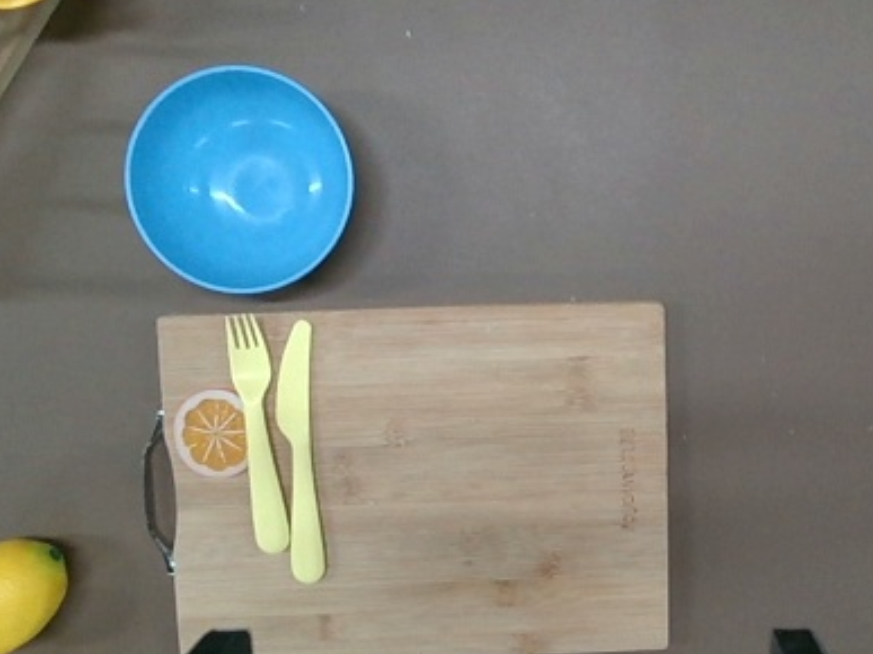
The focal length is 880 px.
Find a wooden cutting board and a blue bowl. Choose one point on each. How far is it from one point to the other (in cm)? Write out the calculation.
Wooden cutting board: pixel (472, 467), depth ~ 57.6 cm
Blue bowl: pixel (240, 179), depth ~ 55.8 cm
Gap across the image ~ 23.8 cm
Depth gap = 57.6 - 55.8 = 1.8 cm
Total distance = sqrt(gap across the image**2 + depth gap**2) = sqrt(23.8**2 + 1.8**2) = 23.9 cm
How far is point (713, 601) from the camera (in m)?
0.605
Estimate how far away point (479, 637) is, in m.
0.586
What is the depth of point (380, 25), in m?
0.566
